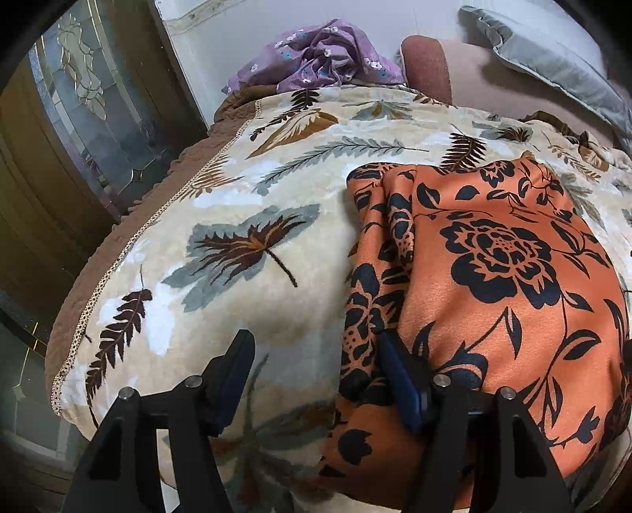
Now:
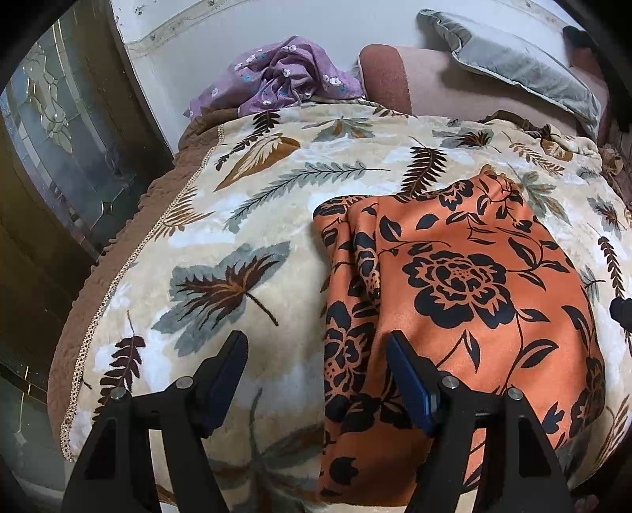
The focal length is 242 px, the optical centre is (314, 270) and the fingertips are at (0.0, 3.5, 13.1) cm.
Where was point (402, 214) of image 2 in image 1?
[441, 183]
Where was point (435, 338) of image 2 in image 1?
[472, 313]
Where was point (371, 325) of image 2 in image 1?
[400, 294]
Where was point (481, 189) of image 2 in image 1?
[523, 171]
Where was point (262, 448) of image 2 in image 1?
[258, 423]
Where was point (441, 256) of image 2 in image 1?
[482, 224]
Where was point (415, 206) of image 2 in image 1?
[455, 178]
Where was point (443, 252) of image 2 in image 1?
[484, 220]
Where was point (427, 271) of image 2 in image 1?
[467, 237]
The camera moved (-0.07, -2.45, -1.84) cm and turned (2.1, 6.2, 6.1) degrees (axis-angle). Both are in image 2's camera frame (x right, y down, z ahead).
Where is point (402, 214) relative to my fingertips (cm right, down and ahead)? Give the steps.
Same point in image 1: (441, 183)
Lens distortion: too large to triangulate
Depth by eye: about 19.8 cm
Right of the camera: about 7.7 cm
Down from the camera: about -5.0 cm
From the fingertips = (right, down, depth) - fingertips = (7.7, -5.0, 19.8) - (0.0, 3.5, 13.1) = (7.7, -8.5, 6.7) cm
Would the fingertips close on that exact spot? no
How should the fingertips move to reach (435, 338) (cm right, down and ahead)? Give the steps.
Same point in image 1: (472, 313)
Lens distortion: too large to triangulate
Depth by eye: about 10.8 cm
Right of the camera: about 6.1 cm
Down from the camera: about 3.4 cm
From the fingertips = (right, down, depth) - fingertips = (6.1, 3.4, 10.8) - (0.0, 3.5, 13.1) = (6.1, -0.1, -2.3) cm
Would the fingertips close on that exact spot? no
